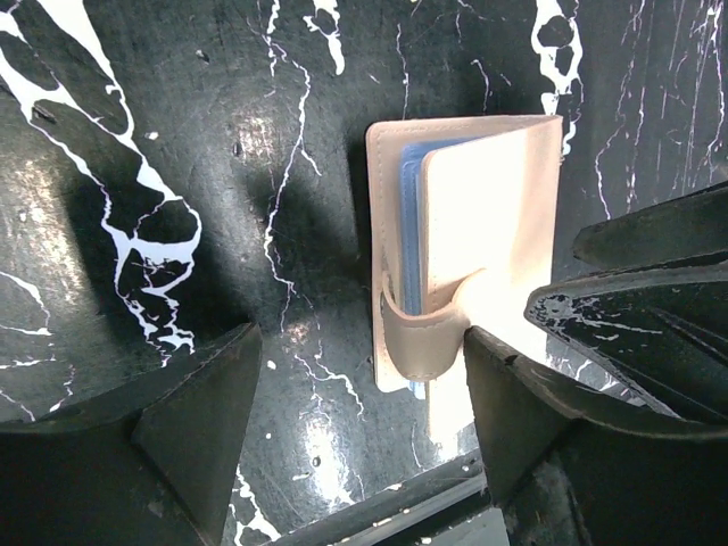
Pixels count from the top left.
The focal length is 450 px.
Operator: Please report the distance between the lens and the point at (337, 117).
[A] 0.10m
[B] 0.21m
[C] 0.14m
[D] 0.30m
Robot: C
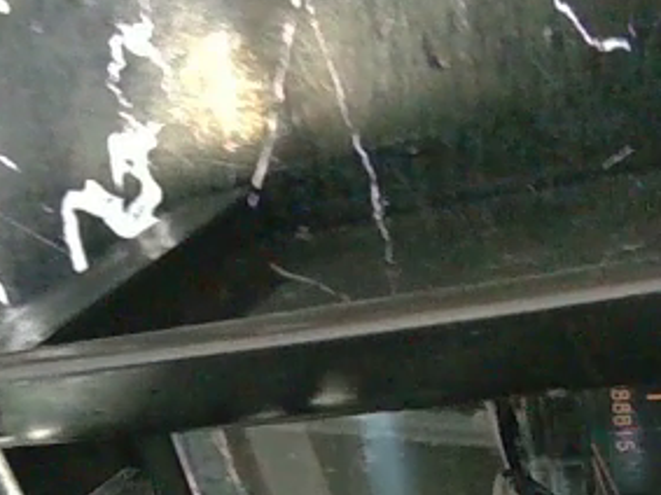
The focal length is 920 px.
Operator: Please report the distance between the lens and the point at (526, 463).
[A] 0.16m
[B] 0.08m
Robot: A
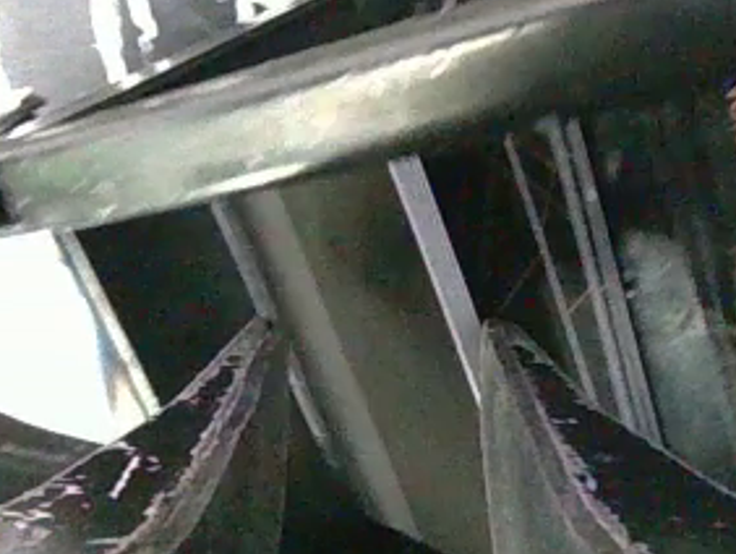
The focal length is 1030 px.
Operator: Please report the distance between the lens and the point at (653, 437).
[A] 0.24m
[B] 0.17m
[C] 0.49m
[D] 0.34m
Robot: B
